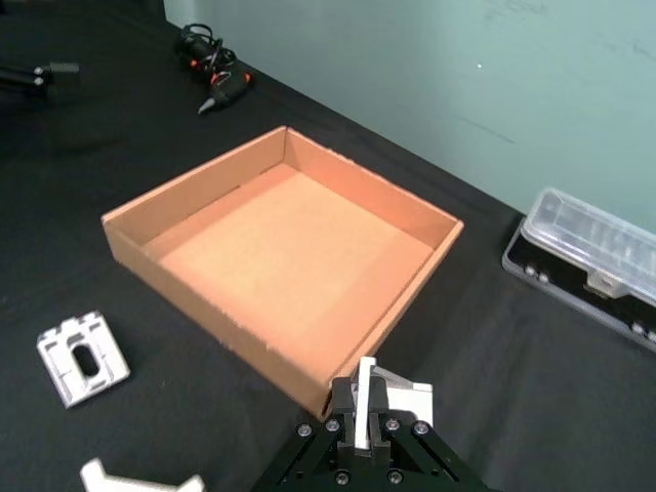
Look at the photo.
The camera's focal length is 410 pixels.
Which sits closer to the camera, the spot at column 453, row 107 or the spot at column 530, row 391, in this frame? Answer: spot at column 530, row 391
farther from camera: the spot at column 640, row 393 than the spot at column 163, row 424? Answer: Yes.
Find the depth of the spot at column 363, row 376. Measure in inches. Round it. Digits only. Answer: 6
i need the depth for the spot at column 405, row 41
Measure in inches. Round it. Digits only. Answer: 28
What's the range from the camera to the spot at column 249, row 289 in inches? Round it. Digits only. Answer: 12
